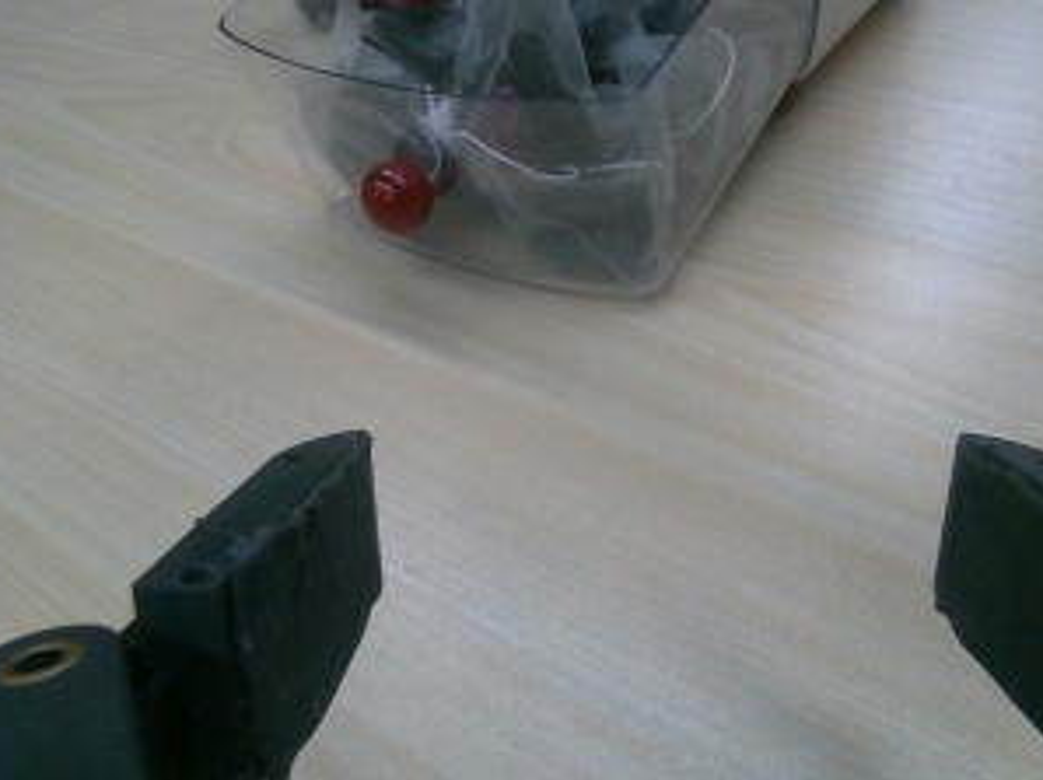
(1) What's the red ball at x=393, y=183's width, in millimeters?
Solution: 16 mm or so.
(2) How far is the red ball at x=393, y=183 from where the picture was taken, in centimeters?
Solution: I'd say 18.0 cm.
